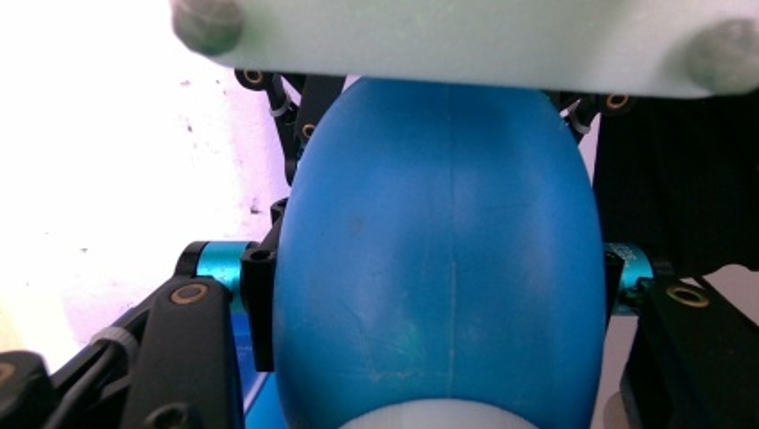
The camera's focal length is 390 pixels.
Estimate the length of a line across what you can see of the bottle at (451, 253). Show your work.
Actual span ≈ 6.0 cm
Edge pixels: (278, 253), (602, 253)
Span in the image = 602 − 278 = 324 px
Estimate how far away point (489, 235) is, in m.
0.066
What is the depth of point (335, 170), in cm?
7.2
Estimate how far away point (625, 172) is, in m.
0.347
